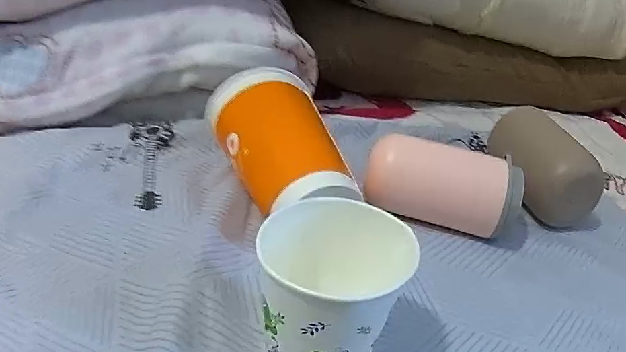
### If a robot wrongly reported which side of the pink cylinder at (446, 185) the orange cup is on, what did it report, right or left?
Right.

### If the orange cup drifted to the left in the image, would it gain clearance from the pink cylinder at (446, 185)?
Yes.

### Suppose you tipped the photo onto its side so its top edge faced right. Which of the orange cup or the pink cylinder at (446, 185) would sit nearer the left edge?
The pink cylinder.

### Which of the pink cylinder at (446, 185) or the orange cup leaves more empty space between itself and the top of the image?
The pink cylinder.

